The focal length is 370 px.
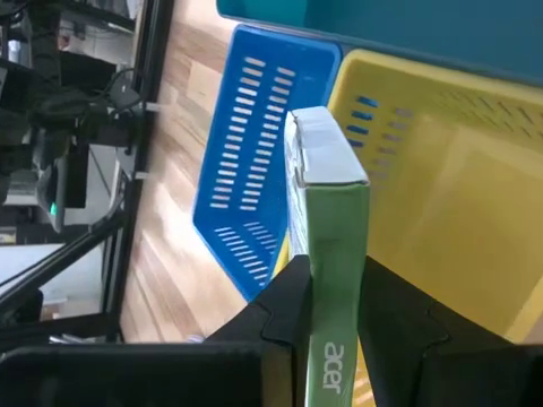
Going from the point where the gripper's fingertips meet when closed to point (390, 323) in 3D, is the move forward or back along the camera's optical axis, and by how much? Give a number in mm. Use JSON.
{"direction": "back", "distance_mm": 37}

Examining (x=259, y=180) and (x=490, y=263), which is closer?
(x=490, y=263)

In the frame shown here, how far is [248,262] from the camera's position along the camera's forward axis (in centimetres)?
25.5

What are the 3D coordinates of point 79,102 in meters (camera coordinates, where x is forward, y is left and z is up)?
(0.495, 0.249, 0.132)

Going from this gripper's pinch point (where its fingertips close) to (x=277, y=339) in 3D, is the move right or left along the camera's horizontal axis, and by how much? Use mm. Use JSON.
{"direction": "left", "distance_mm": 17}

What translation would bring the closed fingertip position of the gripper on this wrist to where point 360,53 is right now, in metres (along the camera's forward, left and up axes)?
(0.046, -0.020, 0.083)

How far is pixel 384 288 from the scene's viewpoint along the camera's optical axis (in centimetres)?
8.0

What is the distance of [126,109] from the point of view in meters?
0.550

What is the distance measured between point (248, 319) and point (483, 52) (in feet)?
0.564

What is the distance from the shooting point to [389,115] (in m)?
0.181

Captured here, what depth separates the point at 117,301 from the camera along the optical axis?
0.682m

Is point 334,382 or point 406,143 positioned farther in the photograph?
point 406,143

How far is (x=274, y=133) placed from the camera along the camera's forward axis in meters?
0.290

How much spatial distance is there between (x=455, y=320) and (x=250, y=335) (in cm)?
3.7

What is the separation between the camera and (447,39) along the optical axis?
18.1 centimetres

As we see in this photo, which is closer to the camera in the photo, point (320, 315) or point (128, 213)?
point (320, 315)

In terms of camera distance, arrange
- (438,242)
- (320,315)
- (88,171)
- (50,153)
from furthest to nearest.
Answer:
(88,171)
(50,153)
(438,242)
(320,315)

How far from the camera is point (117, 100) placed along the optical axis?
0.574 m

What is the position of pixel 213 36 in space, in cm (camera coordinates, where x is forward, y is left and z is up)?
(40.6, 6.3, 18.3)

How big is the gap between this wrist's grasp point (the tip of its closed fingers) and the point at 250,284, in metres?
0.134

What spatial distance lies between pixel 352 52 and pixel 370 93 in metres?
0.021

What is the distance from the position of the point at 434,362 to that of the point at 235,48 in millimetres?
240

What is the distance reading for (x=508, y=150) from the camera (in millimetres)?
155

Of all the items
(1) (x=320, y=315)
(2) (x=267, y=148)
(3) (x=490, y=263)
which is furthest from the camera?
(2) (x=267, y=148)

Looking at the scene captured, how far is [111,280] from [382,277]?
67.6 cm

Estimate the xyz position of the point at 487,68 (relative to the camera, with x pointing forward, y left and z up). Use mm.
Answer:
(110, -68, 42)

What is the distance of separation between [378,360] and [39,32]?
68.2cm
